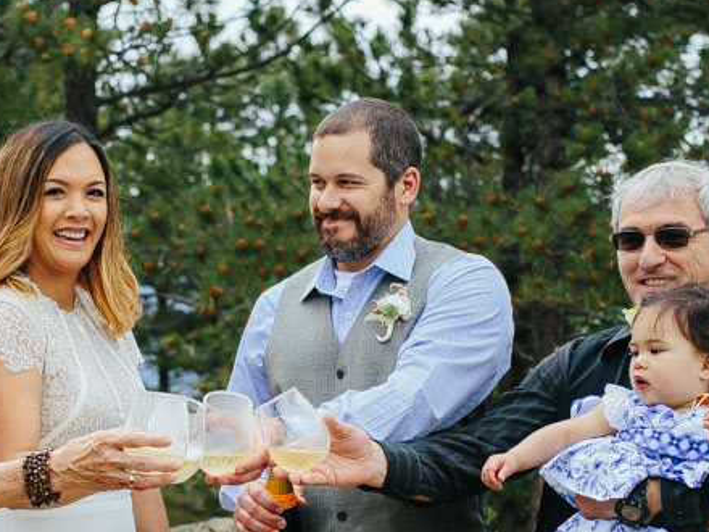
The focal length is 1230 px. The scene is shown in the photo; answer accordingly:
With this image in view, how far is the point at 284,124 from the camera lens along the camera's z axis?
12.5 meters

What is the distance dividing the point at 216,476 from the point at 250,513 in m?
0.29

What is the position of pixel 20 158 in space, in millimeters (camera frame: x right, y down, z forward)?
(-843, -268, 3091)

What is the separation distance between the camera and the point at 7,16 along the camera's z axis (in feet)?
33.5

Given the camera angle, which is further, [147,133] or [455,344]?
[147,133]

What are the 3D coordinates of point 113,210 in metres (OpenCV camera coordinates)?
(-0.64, -0.14, 3.24)

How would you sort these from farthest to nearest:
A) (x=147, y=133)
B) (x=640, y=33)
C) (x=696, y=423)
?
(x=147, y=133), (x=640, y=33), (x=696, y=423)

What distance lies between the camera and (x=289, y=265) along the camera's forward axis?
8783mm

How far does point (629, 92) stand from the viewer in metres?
9.77

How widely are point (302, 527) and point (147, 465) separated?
0.65 m

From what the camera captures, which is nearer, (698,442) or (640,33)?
(698,442)

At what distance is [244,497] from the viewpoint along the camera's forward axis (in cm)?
289

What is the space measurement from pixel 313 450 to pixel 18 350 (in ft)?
2.60

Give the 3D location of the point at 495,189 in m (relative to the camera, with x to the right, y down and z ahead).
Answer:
(1.05, -0.56, 9.43)

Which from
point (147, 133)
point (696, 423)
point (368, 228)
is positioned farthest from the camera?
point (147, 133)

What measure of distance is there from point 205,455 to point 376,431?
0.59 m

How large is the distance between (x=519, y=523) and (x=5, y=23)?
684cm

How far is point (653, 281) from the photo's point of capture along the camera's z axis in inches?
116

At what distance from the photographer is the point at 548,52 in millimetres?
9783

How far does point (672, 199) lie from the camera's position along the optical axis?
293 centimetres

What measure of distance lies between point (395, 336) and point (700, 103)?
7.22 meters

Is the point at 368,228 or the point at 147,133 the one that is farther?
the point at 147,133

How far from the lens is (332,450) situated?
2.85 m
